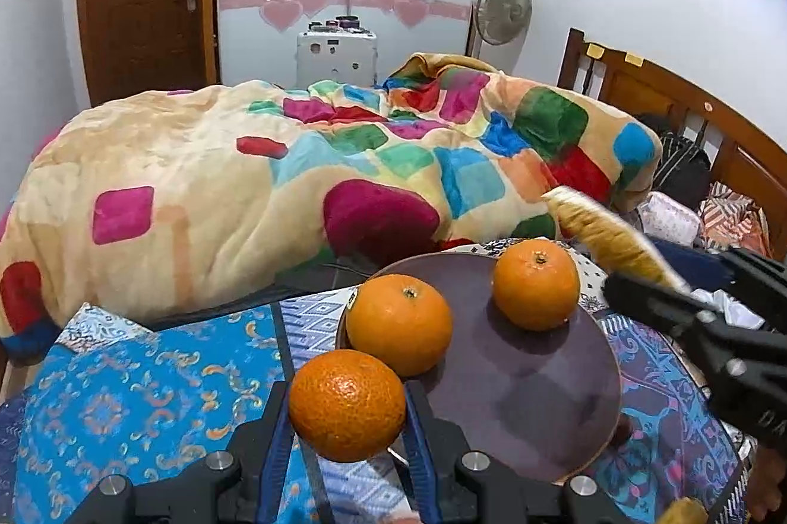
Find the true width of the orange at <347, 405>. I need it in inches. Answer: Something like 1.4 inches.
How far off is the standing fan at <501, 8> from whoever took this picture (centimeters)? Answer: 114.9 centimeters, roughly.
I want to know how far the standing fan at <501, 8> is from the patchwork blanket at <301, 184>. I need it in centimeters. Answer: Somewhere around 159.0 centimeters.
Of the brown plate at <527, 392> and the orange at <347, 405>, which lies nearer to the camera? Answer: That would be the orange.
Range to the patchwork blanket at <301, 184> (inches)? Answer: I'd say 16.0 inches.
